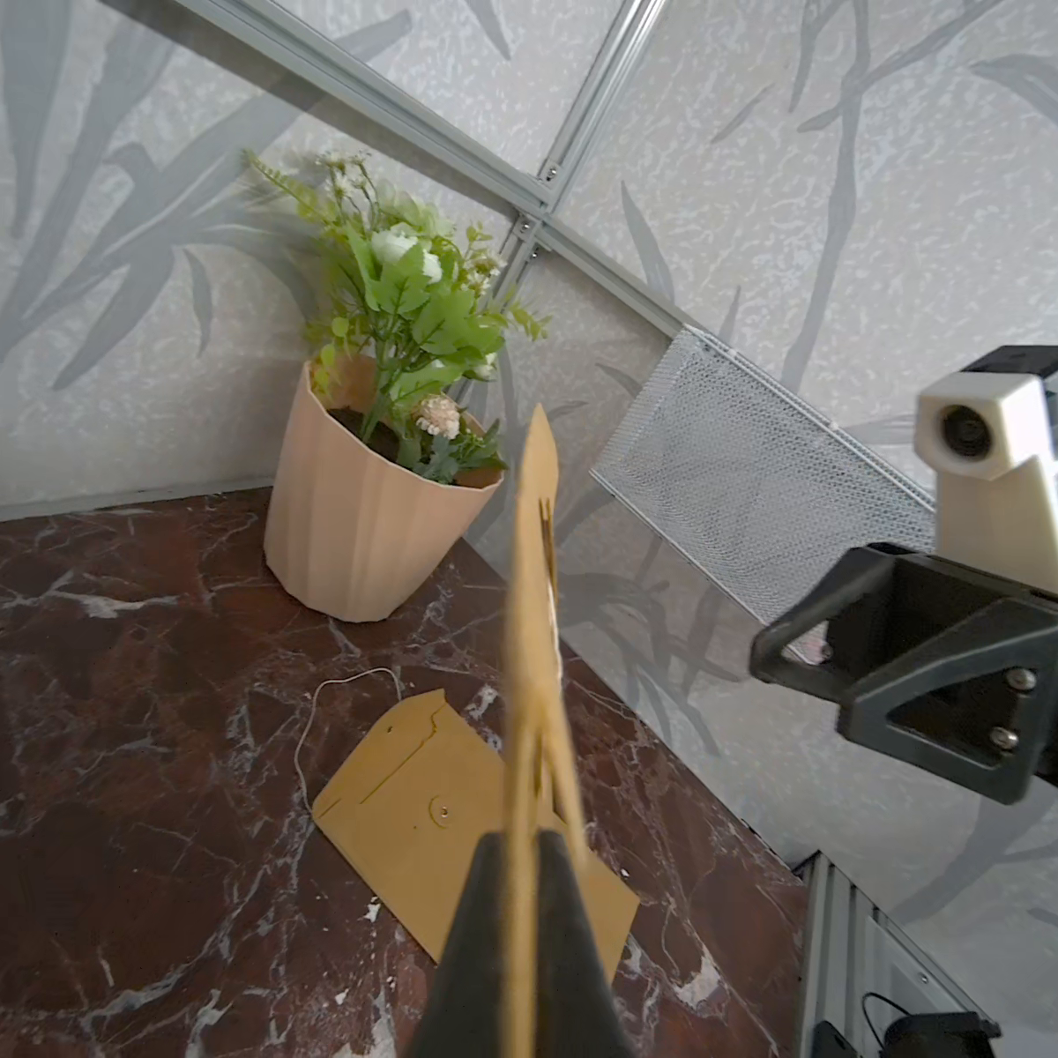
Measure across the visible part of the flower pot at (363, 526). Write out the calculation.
Real size: about 16.3 cm
Opposite edges: (276, 469), (440, 559)
Size in pixels = sqrt((440 - 276)^2 + (559 - 469)^2) = 187 px
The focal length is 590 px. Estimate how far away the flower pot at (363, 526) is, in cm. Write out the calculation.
Distance = focal length * real size / size in pixels = 590 * 16.3 / 187 = 51.4 cm
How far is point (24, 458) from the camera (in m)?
0.487
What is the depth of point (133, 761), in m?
0.387
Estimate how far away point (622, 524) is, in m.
0.785
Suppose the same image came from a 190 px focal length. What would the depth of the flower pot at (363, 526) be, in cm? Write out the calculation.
Distance = focal length * real size / size in pixels = 190 * 16.3 / 187 = 16.6 cm
